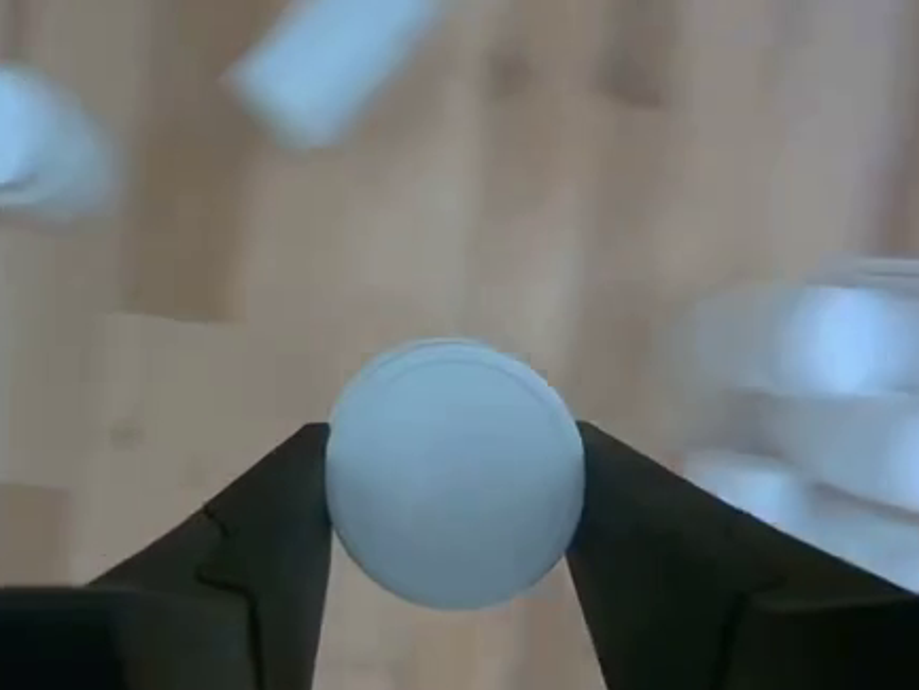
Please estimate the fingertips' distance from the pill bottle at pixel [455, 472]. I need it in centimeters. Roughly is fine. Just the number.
2
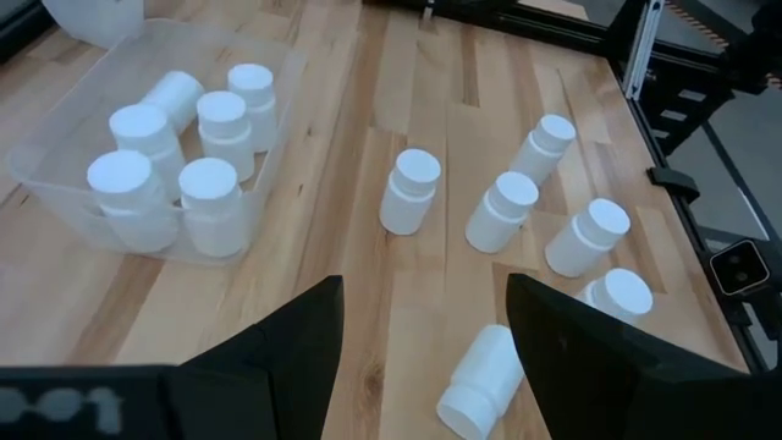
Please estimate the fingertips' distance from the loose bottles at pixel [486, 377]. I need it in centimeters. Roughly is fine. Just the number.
17
